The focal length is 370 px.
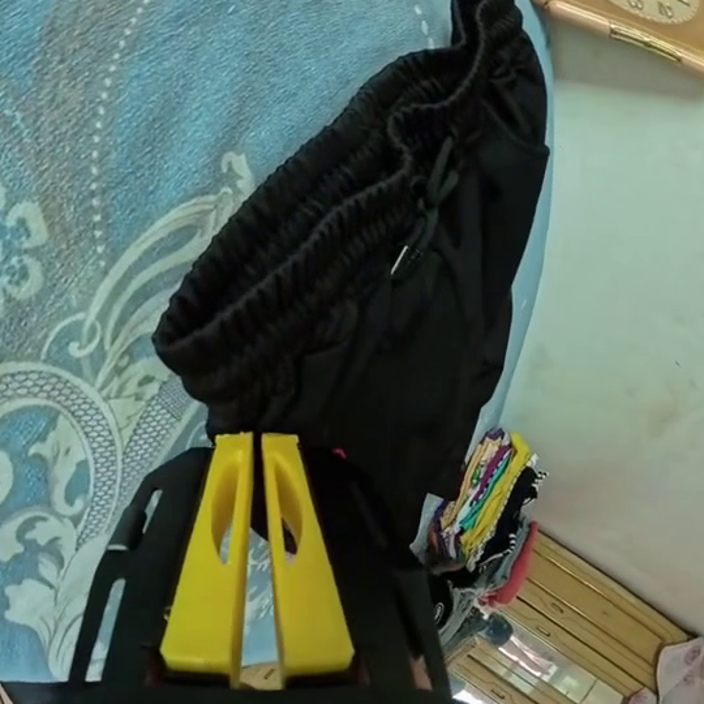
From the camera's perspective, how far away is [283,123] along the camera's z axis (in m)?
0.161

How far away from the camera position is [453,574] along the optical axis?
4.176 feet

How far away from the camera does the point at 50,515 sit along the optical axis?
0.356 feet

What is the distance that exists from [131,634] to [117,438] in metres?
0.109

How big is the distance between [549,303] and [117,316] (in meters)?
1.079

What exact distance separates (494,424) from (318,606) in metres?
1.401

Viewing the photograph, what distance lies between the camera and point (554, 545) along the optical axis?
65.81 inches

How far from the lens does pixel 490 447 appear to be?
1.187 meters

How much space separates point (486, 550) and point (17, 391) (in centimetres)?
123.0

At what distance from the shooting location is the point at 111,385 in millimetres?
126

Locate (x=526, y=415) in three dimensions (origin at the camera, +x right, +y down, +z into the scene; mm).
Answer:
(668, 202, 1332)

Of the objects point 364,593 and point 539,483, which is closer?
point 364,593

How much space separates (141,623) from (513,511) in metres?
1.240

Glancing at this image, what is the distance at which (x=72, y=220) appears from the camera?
97mm

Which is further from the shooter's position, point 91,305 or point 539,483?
point 539,483

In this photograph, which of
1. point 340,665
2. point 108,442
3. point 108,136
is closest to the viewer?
point 340,665

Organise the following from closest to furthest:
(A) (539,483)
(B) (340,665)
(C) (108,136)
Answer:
(B) (340,665) → (C) (108,136) → (A) (539,483)

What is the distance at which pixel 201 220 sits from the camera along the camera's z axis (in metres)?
0.142

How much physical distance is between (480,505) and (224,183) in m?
1.168

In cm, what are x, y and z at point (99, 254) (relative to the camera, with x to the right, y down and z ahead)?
(-8.5, -4.0, 10.9)

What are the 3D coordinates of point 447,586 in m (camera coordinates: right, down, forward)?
(0.377, 0.774, 1.096)

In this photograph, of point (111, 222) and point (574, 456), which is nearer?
point (111, 222)

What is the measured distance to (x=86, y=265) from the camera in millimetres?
106
